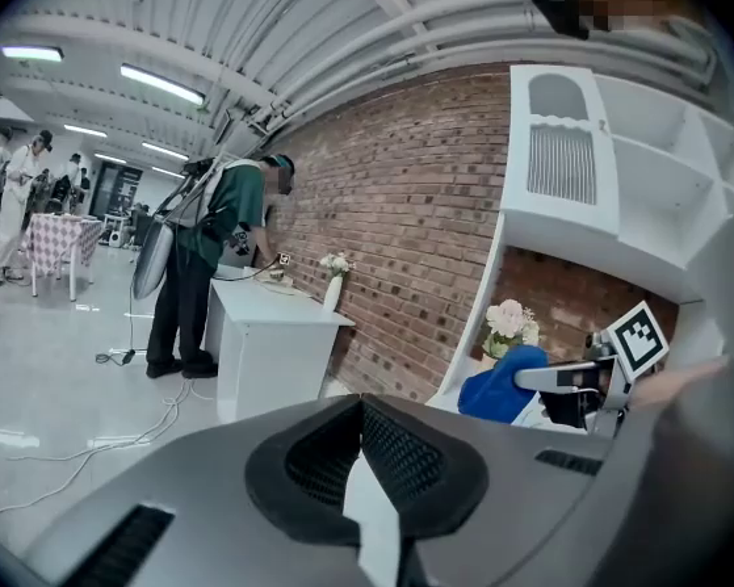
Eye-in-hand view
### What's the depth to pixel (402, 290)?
926 mm

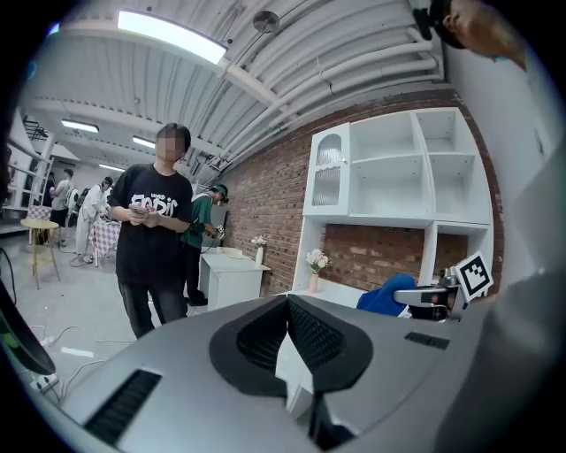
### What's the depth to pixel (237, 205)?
2285 mm

